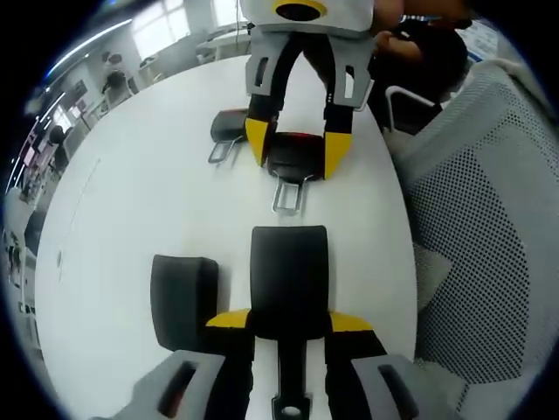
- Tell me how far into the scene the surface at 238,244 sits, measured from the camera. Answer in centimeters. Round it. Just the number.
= 15
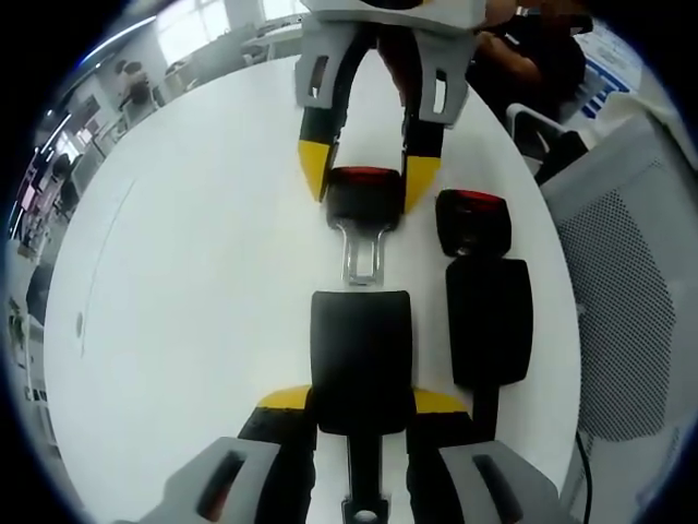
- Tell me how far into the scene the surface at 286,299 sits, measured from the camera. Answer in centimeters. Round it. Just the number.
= 14
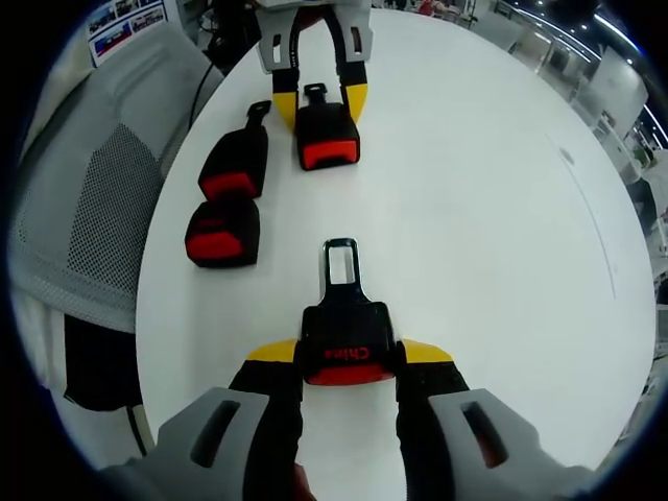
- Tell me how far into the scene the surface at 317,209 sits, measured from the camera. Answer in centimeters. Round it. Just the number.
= 17
